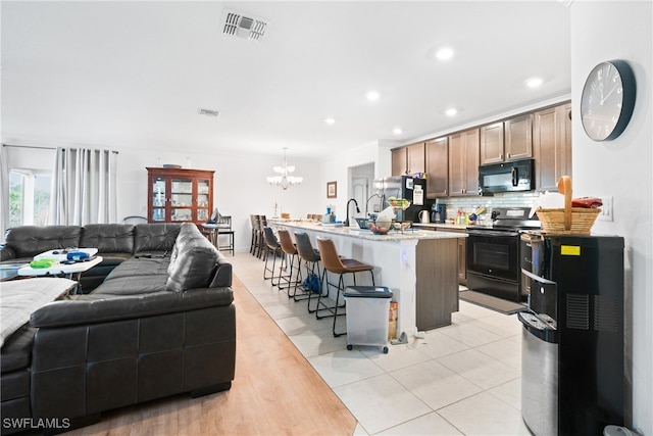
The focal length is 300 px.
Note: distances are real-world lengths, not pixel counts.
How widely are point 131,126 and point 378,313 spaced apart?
17.3 ft

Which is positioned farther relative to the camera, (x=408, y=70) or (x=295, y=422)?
(x=408, y=70)

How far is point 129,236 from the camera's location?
4.42 metres

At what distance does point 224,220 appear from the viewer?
742 centimetres

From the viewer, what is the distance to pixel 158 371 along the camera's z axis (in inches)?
66.0

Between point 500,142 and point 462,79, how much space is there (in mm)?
1516

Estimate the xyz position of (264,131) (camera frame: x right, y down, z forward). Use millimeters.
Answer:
(-1133, -1592, 5574)

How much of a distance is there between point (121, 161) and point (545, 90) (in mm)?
7782

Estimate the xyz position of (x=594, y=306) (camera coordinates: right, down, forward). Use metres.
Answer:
(1.22, 0.40, 1.38)

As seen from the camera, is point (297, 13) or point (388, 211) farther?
point (388, 211)

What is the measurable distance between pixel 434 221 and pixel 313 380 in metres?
4.21

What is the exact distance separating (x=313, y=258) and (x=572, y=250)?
2278mm

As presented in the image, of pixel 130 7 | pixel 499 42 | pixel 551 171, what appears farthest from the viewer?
pixel 551 171

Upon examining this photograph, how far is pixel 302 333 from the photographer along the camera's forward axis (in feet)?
9.16

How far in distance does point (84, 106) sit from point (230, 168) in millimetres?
3612

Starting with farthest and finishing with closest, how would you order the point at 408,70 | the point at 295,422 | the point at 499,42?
the point at 408,70 → the point at 499,42 → the point at 295,422

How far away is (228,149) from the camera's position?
723cm

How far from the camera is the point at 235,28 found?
2.39 metres

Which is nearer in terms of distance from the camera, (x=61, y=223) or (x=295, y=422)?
(x=295, y=422)

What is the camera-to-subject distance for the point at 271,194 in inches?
323

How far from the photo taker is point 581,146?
176cm

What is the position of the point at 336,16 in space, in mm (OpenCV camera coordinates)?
(72, -1484, 2242)

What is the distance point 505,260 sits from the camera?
12.6ft
